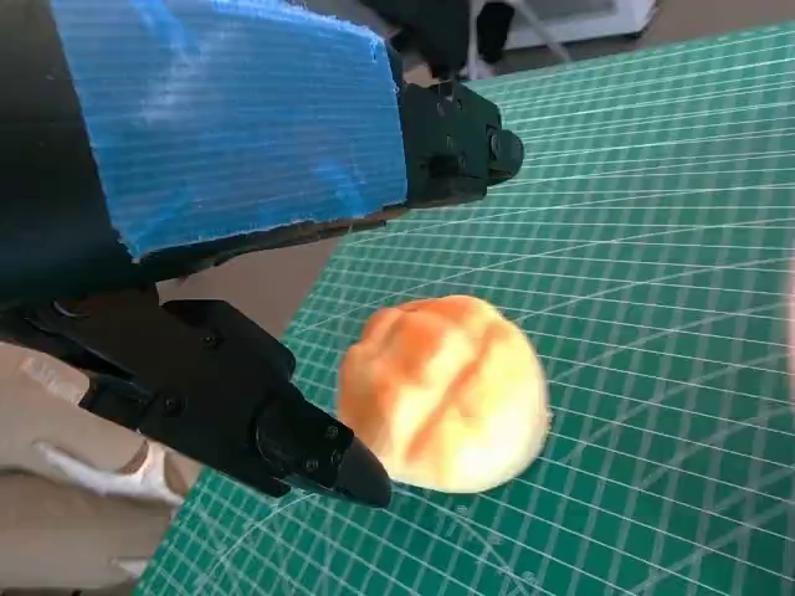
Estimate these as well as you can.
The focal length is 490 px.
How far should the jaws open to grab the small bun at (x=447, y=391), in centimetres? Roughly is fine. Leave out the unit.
7
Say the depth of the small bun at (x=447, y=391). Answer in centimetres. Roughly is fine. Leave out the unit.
16
